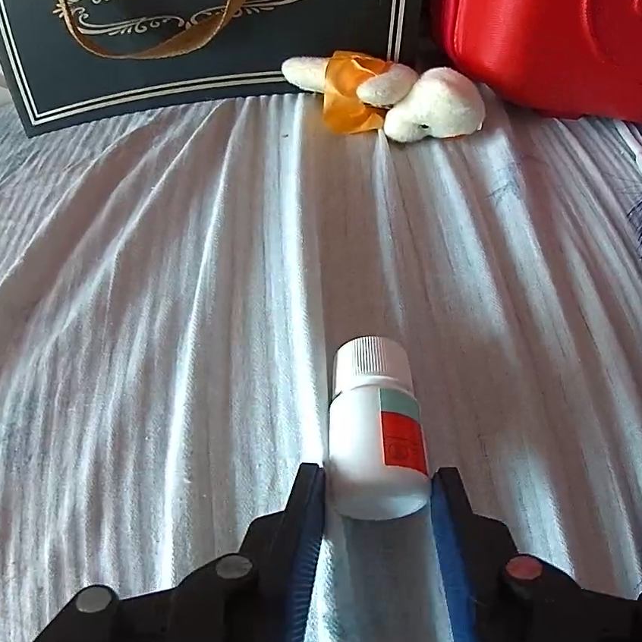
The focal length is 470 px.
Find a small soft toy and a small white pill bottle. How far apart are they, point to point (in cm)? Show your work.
Small soft toy: pixel (368, 92), depth ≈ 20.7 cm
Small white pill bottle: pixel (376, 476), depth ≈ 11.3 cm
Gap across the image ≈ 16.4 cm
Depth gap = 20.7 - 11.3 = 9.4 cm
Straight-line distance = √(gap across the image² + depth gap²) = √(16.4² + 9.4²) = 18.9 cm
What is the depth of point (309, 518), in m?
0.101
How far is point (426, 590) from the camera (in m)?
0.124
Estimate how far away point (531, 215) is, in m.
0.209
